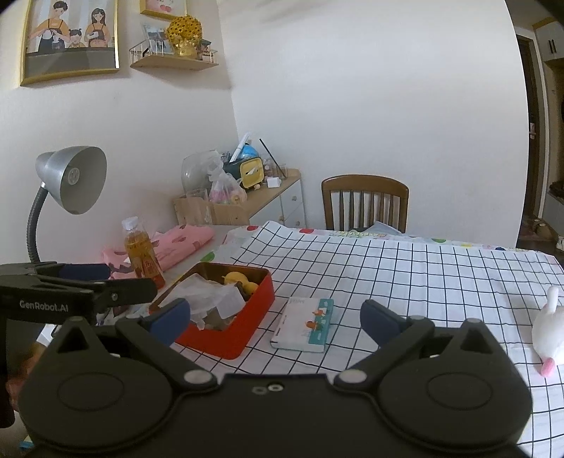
Query: The red tin at [225, 331] vs the checked tablecloth at [405, 267], which is nearer the lens? Reply in plain English.
Result: Comparing how far the red tin at [225, 331] and the checked tablecloth at [405, 267] are from the camera, the nearer is the red tin.
Query: Check which of the spot at [350, 28] and the spot at [358, 437] is farther from the camera. Reply in plain English.
Result: Between the spot at [350, 28] and the spot at [358, 437], the one lying at greater depth is the spot at [350, 28].
Query: The spot at [169, 212] — depth? Reply in plain English.
Result: The spot at [169, 212] lies at roughly 1.023 m from the camera.
Query: Of the spot at [295, 147] and the spot at [179, 136], which sits deeper in the scene? Reply in plain English.
Result: Of the spot at [295, 147] and the spot at [179, 136], the one farther from the camera is the spot at [295, 147].
Query: Give me the depth of the spot at [442, 122]. Reply in plain English.
Result: The camera is separated from the spot at [442, 122] by 0.974 m.
